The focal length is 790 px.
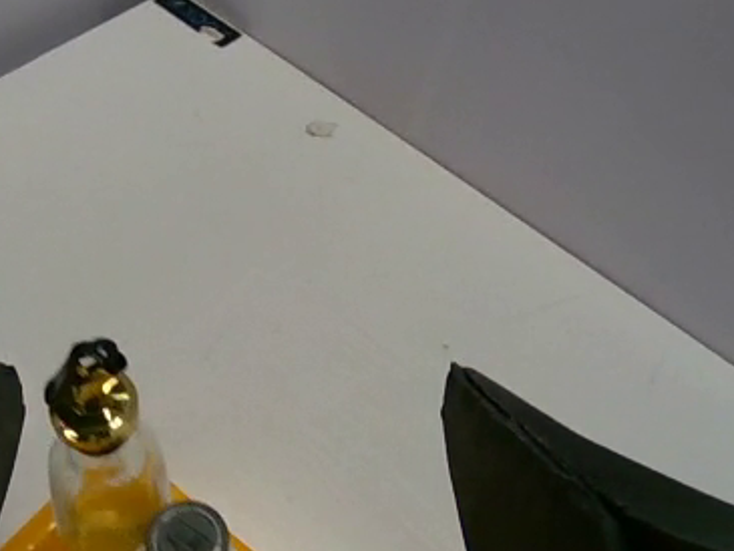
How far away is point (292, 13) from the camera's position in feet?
2.63

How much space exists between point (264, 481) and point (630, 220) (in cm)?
37.7

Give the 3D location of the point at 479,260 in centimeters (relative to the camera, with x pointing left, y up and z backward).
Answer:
(-9.9, 1.3, -72.6)

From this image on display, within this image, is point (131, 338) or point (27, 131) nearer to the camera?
point (131, 338)

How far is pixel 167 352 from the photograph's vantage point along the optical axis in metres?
0.61

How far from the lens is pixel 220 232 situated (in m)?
0.69

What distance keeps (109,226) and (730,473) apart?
543 millimetres

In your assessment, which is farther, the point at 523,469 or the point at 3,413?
the point at 3,413

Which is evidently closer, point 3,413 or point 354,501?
point 3,413

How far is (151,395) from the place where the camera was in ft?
1.92

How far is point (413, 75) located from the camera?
0.75 meters

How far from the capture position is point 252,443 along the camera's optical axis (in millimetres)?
577

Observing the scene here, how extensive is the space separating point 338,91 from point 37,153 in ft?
1.02

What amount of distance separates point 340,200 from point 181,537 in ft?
1.60

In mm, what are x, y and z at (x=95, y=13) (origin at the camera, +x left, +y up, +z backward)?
(307, 298, -866)

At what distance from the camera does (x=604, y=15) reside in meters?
0.61

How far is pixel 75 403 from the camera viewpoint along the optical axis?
280 millimetres

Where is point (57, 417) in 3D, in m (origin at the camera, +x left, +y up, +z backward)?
(0.117, -0.054, -0.285)

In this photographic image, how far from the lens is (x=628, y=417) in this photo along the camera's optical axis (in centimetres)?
65.7

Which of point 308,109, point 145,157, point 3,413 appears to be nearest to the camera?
point 3,413

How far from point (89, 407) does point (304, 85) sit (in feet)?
1.97

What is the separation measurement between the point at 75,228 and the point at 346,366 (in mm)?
265

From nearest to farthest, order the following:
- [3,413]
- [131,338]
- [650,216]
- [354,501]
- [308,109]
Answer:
[3,413]
[354,501]
[131,338]
[650,216]
[308,109]
